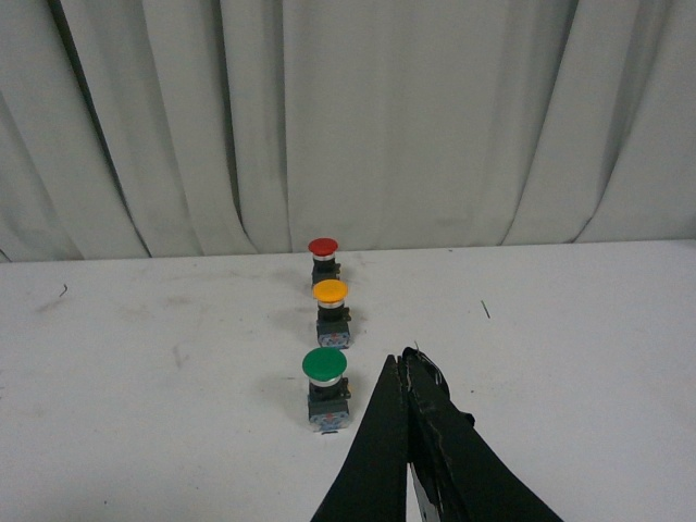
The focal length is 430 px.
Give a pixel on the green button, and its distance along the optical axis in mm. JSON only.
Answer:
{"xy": [324, 387], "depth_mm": 365}

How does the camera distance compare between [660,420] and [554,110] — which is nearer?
[660,420]

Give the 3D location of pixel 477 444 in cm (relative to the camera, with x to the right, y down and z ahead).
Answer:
(2.1, 2.9, 7.0)

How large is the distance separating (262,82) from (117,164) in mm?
232

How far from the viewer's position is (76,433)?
1.330ft

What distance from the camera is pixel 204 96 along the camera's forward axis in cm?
52.6

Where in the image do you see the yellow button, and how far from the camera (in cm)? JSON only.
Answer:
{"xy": [332, 311], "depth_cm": 46.1}

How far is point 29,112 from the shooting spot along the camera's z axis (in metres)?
0.541

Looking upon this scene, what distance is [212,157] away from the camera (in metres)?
0.571

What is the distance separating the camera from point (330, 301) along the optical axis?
45.2 cm

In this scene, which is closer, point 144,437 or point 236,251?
point 144,437

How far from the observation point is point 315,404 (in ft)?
1.234

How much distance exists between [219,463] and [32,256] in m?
0.538

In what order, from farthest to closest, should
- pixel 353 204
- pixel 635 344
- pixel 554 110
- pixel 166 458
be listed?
pixel 353 204 → pixel 554 110 → pixel 635 344 → pixel 166 458

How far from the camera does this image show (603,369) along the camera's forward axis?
456mm

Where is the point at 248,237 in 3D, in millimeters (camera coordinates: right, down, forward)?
(-155, -44, 669)

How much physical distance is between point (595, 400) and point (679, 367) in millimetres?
118

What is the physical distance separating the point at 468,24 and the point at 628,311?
39.9 cm

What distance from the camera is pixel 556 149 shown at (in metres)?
0.576
